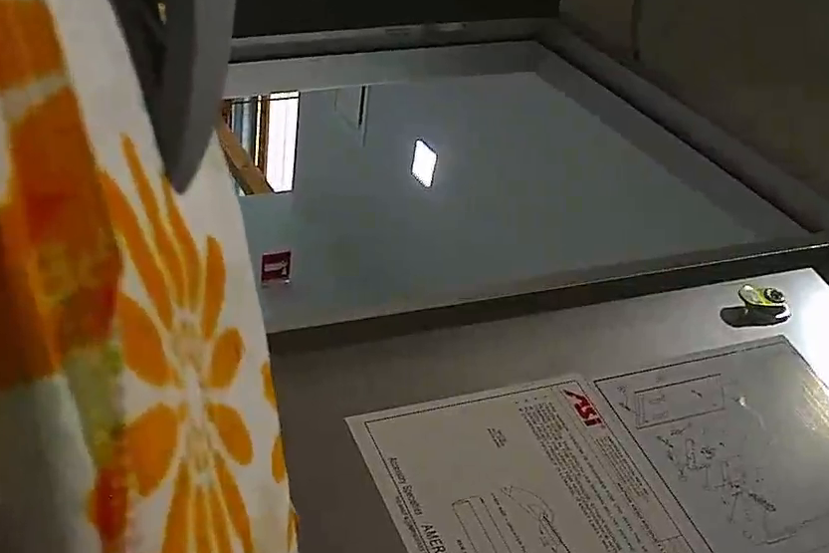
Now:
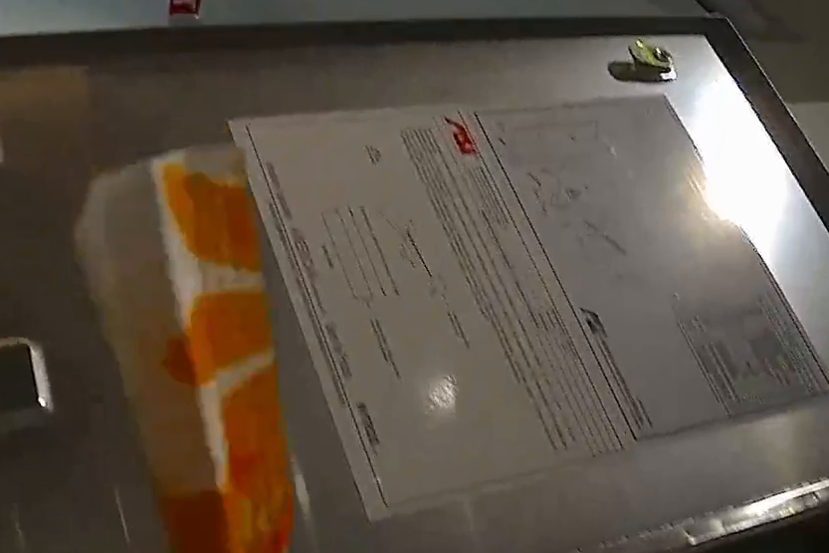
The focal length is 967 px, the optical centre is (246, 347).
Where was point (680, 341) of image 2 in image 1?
out of view
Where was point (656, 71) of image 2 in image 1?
[770, 312]
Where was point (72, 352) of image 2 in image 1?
out of view
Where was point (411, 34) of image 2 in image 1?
[515, 308]
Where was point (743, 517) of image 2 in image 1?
out of view
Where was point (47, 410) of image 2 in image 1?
out of view
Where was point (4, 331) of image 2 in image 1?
out of view
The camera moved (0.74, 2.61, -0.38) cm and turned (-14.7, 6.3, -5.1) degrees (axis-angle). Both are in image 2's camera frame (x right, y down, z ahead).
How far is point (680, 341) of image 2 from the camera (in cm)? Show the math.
Same point in image 1: out of view, so can't triangulate
Depth ~ 46.6 cm
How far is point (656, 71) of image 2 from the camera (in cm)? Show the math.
Same point in image 1: (770, 312)
Lens distortion: too large to triangulate
Depth ~ 56.3 cm
